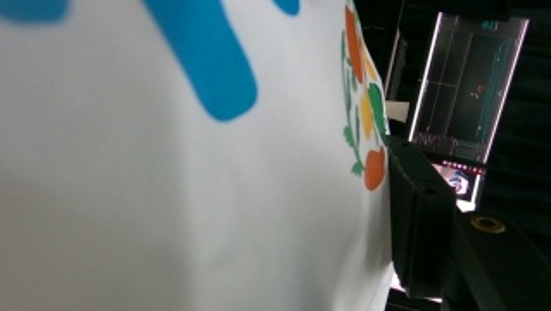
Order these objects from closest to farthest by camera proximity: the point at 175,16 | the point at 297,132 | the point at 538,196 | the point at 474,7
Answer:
1. the point at 175,16
2. the point at 297,132
3. the point at 474,7
4. the point at 538,196

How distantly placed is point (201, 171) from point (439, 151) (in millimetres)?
1852

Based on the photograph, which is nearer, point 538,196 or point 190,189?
point 190,189

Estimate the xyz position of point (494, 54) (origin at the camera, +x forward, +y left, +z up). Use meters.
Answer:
(1.596, -0.981, 0.452)

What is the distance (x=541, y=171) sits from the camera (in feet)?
6.453

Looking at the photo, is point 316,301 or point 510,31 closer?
point 316,301

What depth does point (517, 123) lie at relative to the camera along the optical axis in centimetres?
193.4

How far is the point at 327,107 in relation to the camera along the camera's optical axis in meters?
0.084

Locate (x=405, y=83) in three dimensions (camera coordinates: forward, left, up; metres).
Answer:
(1.911, -0.679, 0.376)

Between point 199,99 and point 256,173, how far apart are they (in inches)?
0.72

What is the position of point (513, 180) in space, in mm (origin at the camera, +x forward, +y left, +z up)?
(2010, -1332, -141)

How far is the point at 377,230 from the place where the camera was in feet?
0.310

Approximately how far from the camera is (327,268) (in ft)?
0.272

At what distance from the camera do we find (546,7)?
1782mm

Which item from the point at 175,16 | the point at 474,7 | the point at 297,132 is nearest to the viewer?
the point at 175,16

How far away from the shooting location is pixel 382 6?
5.040ft

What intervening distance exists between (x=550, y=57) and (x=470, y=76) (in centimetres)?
58.2

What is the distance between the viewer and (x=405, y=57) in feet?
6.113

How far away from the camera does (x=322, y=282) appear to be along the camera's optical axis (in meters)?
0.082

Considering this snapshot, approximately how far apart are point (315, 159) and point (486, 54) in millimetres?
1848

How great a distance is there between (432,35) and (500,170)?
901 mm

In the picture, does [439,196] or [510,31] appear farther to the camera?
[510,31]

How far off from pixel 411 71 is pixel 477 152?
1.723 ft
